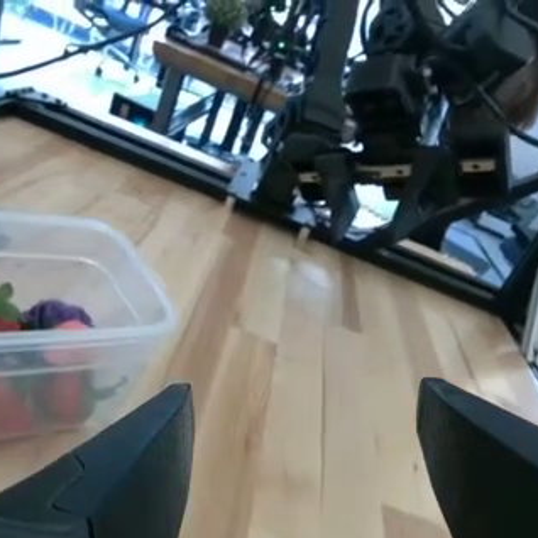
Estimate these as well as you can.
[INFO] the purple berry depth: 31.7 cm
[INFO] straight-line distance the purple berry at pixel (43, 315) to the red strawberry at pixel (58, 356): 7.0 cm
